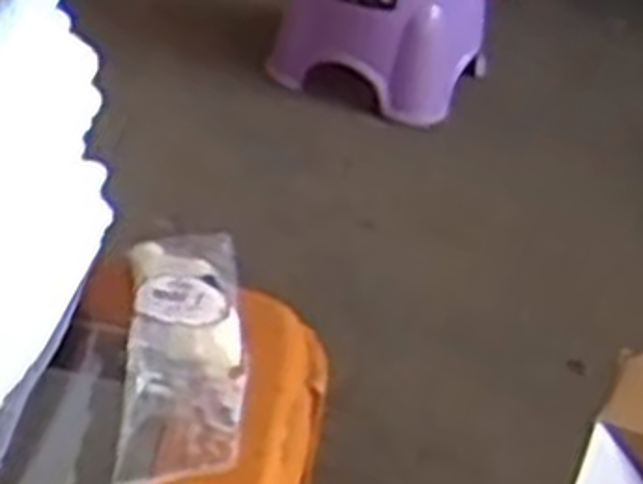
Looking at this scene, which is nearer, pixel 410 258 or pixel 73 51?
pixel 73 51

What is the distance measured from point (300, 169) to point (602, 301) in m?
0.432

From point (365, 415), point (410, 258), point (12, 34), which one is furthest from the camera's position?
point (410, 258)

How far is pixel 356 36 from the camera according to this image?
1691 mm

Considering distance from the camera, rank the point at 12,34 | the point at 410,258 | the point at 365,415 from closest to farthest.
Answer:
the point at 12,34
the point at 365,415
the point at 410,258

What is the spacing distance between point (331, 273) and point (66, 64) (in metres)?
0.918

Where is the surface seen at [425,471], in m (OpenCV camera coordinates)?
(0.090, 0.201, 1.239)

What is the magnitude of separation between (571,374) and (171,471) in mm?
748

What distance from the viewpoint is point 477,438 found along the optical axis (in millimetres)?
1277

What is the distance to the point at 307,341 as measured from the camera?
2.581 feet

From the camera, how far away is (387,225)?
1574 mm

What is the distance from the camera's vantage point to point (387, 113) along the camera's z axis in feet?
5.716

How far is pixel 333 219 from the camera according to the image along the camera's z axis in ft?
5.292

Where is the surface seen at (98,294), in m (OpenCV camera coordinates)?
(-0.129, 0.030, 0.809)

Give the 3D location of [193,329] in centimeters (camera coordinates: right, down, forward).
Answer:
(-6.6, 4.5, 72.2)

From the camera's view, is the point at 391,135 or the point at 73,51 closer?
the point at 73,51

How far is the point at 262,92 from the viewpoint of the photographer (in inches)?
68.85

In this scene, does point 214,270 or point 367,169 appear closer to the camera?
point 214,270

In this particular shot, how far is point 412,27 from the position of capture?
171.2 cm

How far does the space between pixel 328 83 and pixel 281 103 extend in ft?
0.210

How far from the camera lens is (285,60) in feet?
5.677

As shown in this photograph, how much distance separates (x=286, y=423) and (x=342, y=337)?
58.0 centimetres

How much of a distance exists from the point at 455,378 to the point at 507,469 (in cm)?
10.8
